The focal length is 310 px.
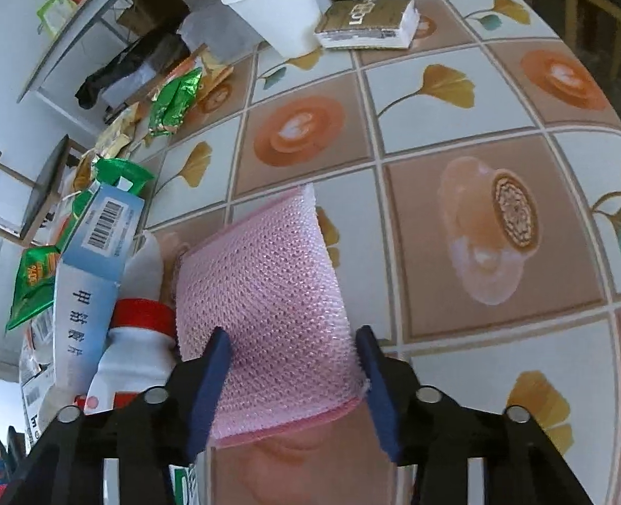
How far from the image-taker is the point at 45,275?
27.6 cm

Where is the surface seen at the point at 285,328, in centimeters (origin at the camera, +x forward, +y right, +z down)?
(11.6, -0.9, 2.9)

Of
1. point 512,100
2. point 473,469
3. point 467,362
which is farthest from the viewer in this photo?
point 512,100

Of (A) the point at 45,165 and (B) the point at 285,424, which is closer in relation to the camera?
(B) the point at 285,424

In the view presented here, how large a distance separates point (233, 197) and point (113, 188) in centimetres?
8.4

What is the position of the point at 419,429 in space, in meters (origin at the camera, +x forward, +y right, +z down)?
(0.066, 0.028, 0.044)

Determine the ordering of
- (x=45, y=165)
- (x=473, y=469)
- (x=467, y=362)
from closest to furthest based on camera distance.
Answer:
1. (x=473, y=469)
2. (x=467, y=362)
3. (x=45, y=165)

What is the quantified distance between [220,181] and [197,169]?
0.037 meters

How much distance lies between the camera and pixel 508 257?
0.404 feet

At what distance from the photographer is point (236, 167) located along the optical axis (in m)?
0.223

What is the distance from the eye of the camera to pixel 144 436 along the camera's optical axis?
0.058 metres

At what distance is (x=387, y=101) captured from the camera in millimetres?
189

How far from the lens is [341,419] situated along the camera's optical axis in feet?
0.410

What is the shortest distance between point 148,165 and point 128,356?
23.3 cm

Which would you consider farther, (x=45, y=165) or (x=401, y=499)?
(x=45, y=165)

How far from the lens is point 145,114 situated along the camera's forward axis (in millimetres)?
360

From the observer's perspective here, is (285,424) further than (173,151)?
No

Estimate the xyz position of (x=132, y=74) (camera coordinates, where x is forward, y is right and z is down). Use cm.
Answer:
(91.5, -66.3, -68.4)

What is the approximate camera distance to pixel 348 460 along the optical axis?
0.117 metres

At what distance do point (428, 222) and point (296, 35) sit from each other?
205mm

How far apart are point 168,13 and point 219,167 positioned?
5.766 ft

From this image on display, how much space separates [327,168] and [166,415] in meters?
0.158

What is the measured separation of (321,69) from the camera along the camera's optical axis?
0.762 feet
